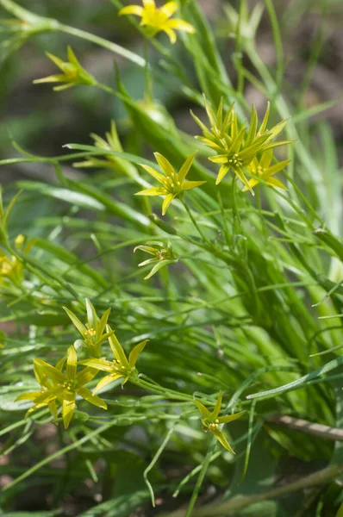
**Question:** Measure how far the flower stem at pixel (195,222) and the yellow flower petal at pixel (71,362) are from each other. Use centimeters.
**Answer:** around 5.2 centimeters

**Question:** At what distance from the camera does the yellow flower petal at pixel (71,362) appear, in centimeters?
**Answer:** around 25.9 centimeters

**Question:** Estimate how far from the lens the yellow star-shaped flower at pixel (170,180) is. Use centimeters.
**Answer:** around 26.7 centimeters

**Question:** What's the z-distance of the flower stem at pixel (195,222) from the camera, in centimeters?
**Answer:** around 26.5 centimeters

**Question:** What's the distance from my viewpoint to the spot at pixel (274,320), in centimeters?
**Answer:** around 32.7 centimeters

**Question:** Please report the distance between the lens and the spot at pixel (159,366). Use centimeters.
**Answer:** around 34.1 centimeters

